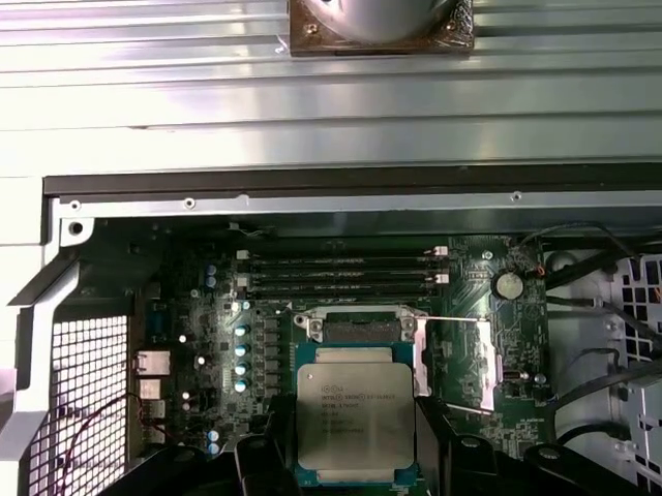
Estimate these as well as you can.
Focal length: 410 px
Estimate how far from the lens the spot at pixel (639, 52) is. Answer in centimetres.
~34.6cm
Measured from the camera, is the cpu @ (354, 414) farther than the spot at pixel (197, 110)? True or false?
false
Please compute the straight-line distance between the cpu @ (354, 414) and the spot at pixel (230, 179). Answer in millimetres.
~106mm
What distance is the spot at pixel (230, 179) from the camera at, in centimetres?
~17.3cm
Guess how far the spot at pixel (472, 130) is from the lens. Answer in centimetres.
~34.6cm
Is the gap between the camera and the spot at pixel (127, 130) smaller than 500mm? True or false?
true
